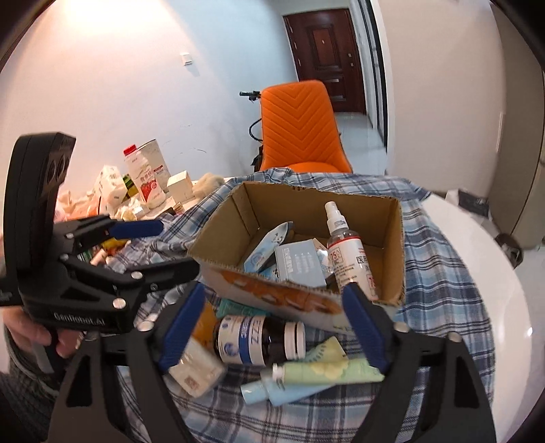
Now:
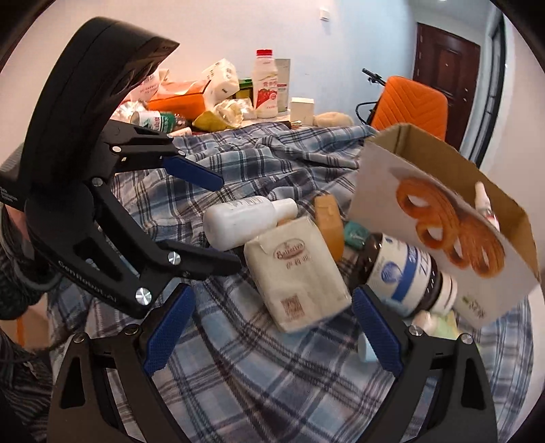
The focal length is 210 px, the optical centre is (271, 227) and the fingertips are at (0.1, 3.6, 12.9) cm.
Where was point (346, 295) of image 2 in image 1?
[217, 367]
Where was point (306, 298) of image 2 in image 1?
[195, 376]
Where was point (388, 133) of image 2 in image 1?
[222, 208]
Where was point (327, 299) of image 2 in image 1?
[205, 374]
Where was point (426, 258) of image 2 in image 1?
[258, 328]
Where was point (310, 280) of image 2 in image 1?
[191, 365]
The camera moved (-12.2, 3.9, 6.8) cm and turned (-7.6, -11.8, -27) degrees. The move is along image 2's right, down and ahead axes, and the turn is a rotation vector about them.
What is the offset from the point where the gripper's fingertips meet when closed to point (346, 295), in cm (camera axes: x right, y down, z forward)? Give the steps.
Same point in image 1: (217, 367)
Lens distortion: too large to triangulate
Estimated depth ~ 12.9 cm
Right of the camera ~ 5.0 cm
Down from the camera ~ 4.5 cm
From the fingertips = (right, down, depth) - fingertips = (5.0, 4.5, 12.9) - (0.1, 3.6, 12.9) = (4.9, 0.9, 0.0) cm
Would closing now pinch that exact spot? maybe
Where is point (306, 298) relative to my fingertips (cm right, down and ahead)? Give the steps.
Same point in image 1: (195, 376)
Lens distortion: too large to triangulate
Estimated depth ~ 13.4 cm
Right of the camera ~ 2.3 cm
Down from the camera ~ 4.8 cm
From the fingertips = (right, down, depth) - fingertips = (2.3, 4.8, 13.4) - (0.1, 3.6, 12.9) = (2.2, 1.2, 0.5) cm
Would closing now pinch that exact spot? maybe
